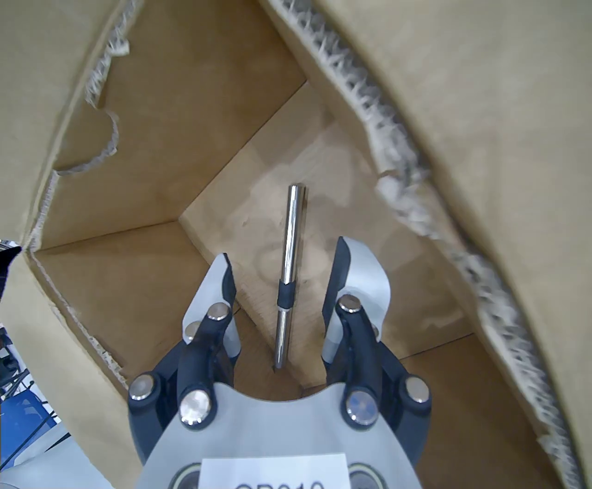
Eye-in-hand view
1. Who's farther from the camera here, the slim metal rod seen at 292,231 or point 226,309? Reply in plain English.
When the slim metal rod seen at 292,231 and point 226,309 are compared by camera distance, the farther is the slim metal rod seen at 292,231.
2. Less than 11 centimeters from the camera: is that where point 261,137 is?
nope
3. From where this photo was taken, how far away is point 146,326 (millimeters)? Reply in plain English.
In camera coordinates, point 146,326 has a depth of 200 millimeters.
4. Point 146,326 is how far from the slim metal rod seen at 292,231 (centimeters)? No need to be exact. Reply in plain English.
The distance separating the slim metal rod seen at 292,231 and point 146,326 is roughly 16 centimeters.
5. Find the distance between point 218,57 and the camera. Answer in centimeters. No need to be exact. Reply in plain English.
Point 218,57 appears at a camera distance of 12 centimeters.
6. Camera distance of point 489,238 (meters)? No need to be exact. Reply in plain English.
Relative to the camera, point 489,238 sits at a depth of 0.06 meters.
